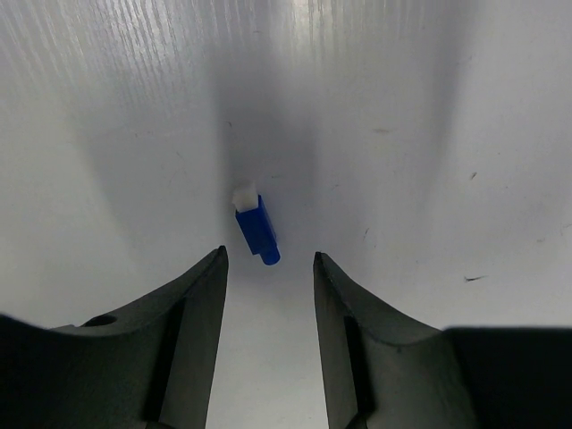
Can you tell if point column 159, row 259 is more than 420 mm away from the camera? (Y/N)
N
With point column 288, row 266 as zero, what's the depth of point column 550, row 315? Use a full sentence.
Point column 550, row 315 is more remote from the camera than point column 288, row 266 by 40 mm.
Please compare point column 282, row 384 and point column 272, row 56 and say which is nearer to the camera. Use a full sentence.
In the depth comparison of point column 282, row 384 and point column 272, row 56, the closer one is point column 272, row 56.
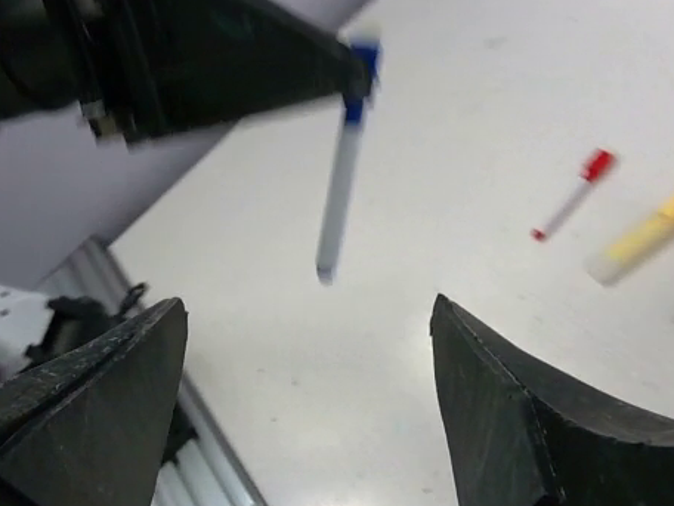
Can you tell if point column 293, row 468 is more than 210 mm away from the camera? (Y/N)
Y
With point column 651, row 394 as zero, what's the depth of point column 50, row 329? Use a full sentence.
Point column 50, row 329 is more remote from the camera than point column 651, row 394 by 96 mm.
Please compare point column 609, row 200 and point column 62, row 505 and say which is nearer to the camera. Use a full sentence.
In the depth comparison of point column 609, row 200 and point column 62, row 505, the closer one is point column 62, row 505.
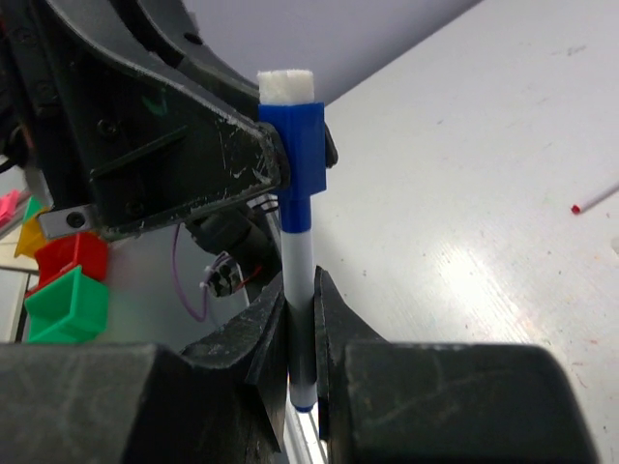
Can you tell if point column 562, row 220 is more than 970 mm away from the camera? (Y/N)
N
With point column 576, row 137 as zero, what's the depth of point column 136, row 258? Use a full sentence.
Point column 136, row 258 is more remote from the camera than point column 576, row 137 by 307 mm.
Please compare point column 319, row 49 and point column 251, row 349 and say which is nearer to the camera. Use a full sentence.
In the depth comparison of point column 319, row 49 and point column 251, row 349, the closer one is point column 251, row 349.
